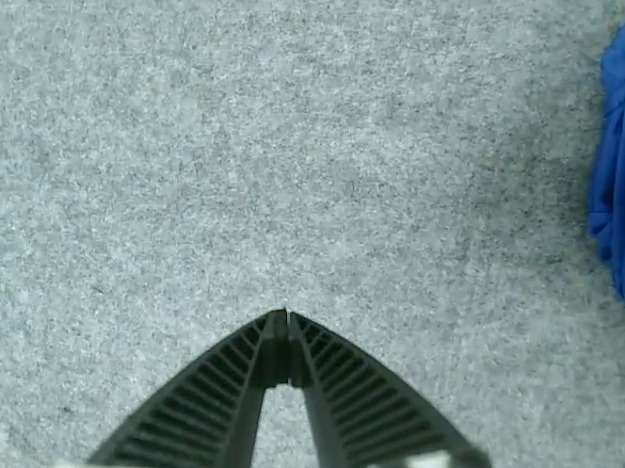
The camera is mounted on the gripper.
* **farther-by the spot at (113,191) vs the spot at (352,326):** 1.6 inches
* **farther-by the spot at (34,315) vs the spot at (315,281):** 1.8 inches
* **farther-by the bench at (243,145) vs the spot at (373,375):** 7.3 inches
